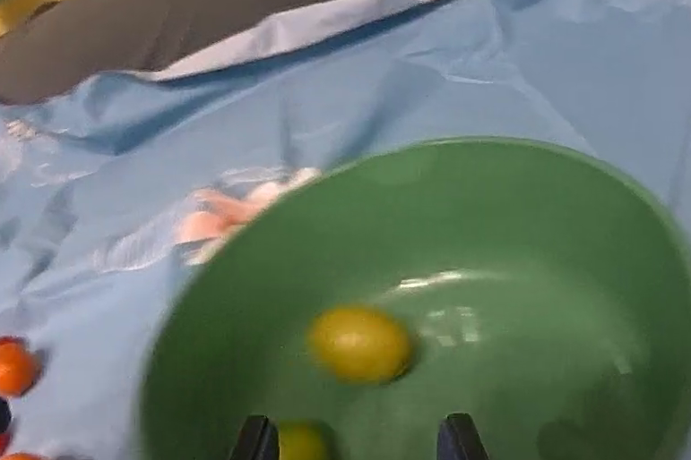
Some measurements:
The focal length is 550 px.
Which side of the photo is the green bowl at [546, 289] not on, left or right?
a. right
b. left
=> b
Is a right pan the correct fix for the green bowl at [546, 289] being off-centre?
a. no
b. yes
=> b
